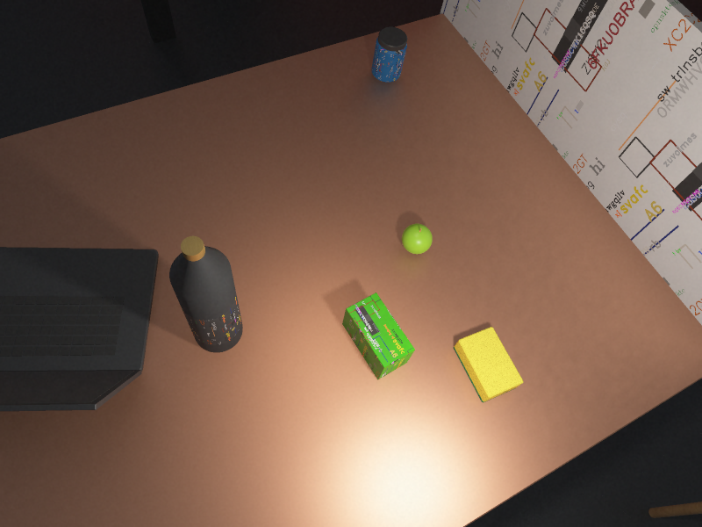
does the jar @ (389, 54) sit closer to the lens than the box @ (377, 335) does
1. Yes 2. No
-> 2.
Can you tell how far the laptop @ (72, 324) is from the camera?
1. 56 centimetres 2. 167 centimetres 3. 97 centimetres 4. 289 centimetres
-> 3.
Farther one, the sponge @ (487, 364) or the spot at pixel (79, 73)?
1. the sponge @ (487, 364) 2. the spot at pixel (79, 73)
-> 2.
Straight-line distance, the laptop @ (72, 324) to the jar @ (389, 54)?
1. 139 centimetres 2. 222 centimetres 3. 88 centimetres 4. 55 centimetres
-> 3.
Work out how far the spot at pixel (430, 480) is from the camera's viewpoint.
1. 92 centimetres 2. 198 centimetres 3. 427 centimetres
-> 1.
